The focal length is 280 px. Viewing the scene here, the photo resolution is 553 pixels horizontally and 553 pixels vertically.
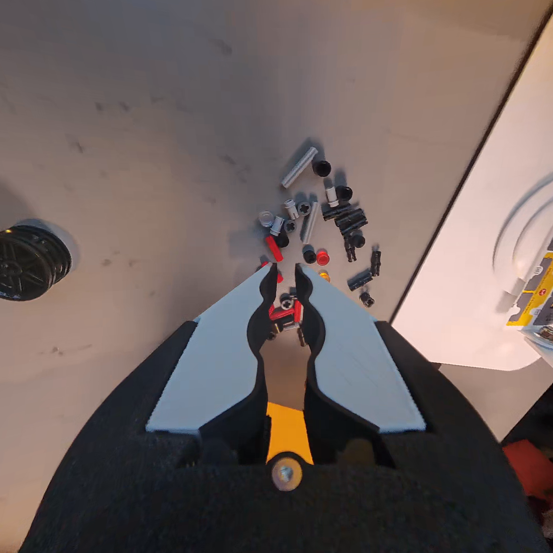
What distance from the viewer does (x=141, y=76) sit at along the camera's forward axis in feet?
0.410

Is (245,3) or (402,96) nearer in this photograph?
(245,3)

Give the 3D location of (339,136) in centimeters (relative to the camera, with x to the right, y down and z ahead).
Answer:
(3.3, -7.0, 14.4)

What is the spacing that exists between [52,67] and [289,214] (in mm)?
112

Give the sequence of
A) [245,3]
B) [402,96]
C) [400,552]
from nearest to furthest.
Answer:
[400,552]
[245,3]
[402,96]

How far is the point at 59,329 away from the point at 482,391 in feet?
1.126

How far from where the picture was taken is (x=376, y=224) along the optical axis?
0.543ft

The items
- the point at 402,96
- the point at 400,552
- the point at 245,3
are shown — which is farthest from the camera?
the point at 402,96

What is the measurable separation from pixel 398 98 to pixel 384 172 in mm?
34

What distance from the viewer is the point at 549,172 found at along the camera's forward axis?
162mm

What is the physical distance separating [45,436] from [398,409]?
0.801 feet

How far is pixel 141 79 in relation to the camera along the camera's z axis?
0.125 m

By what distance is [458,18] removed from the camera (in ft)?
0.427

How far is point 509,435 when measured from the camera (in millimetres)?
1595

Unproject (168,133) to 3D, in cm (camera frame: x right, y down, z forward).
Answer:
(-4.8, -6.4, 13.4)

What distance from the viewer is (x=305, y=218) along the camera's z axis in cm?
15.7

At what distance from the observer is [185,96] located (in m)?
0.129

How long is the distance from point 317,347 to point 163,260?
0.105m

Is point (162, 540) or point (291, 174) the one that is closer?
point (162, 540)

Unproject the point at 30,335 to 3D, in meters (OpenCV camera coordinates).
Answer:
(-0.138, 0.034, 0.164)

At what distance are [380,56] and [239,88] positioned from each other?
0.067 m

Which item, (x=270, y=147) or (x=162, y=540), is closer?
(x=162, y=540)

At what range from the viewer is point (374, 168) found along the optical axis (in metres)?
0.152
